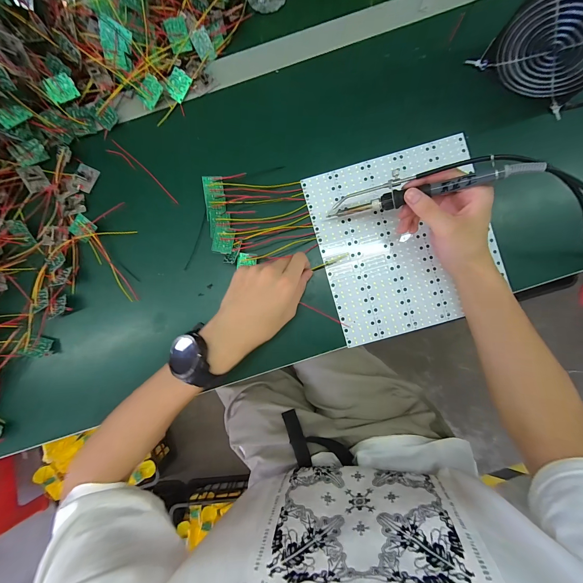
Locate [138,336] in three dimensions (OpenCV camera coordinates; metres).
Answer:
(-0.212, 0.063, 0.368)

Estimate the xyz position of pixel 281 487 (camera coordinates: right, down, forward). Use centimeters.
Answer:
(-1.4, 26.8, 36.4)

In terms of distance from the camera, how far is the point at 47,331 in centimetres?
36.8

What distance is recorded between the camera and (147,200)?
37.1 cm

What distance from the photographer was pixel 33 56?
339mm

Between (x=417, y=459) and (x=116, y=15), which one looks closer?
(x=116, y=15)

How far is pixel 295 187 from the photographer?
0.370 m

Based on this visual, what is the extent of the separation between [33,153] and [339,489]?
0.617 m

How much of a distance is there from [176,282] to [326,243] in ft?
0.699

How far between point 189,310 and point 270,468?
1.017ft

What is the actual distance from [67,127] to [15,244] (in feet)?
0.589

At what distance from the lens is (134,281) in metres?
0.371

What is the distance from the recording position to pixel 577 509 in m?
0.242

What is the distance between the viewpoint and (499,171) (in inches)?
10.32

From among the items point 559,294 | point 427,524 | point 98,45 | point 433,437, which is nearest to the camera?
point 427,524

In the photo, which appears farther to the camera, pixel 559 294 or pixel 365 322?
pixel 559 294

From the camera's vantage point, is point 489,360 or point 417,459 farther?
point 417,459

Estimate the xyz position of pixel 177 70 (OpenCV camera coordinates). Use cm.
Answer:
(-15.4, -30.1, 36.1)

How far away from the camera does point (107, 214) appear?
1.199 ft

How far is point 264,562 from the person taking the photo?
10.40 inches

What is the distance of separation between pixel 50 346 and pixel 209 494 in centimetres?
95.8

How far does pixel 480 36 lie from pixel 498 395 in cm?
47.9

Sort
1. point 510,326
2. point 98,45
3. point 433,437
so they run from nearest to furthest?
point 510,326, point 98,45, point 433,437
